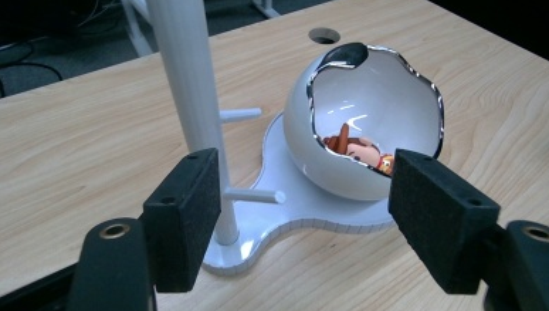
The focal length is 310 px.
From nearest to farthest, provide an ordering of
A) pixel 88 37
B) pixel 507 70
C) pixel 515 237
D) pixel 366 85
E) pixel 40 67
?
pixel 515 237 → pixel 366 85 → pixel 507 70 → pixel 40 67 → pixel 88 37

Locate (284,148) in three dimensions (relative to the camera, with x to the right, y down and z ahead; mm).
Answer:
(10, -7, 312)

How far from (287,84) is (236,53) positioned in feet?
0.317

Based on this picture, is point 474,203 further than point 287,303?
No

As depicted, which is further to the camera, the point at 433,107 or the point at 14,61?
the point at 14,61

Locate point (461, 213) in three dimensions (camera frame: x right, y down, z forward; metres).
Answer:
(0.042, 0.013, 0.068)

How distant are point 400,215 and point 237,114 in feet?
0.374

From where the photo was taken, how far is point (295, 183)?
0.937 feet

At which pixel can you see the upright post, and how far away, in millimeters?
[187, 90], 131 millimeters

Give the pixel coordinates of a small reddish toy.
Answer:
[355, 149]

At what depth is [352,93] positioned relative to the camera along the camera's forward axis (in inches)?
11.66

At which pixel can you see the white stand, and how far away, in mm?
(287, 217), 264 mm

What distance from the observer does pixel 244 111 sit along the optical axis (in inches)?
7.47

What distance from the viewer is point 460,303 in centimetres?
23.9

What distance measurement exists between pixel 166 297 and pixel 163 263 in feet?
0.623

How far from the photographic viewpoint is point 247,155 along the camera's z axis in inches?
12.65

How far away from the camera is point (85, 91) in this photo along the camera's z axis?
0.372 m

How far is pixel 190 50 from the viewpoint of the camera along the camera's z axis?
118 millimetres

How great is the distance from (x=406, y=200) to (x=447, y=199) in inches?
0.76

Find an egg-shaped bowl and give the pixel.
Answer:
(358,125)

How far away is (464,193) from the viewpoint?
72 mm
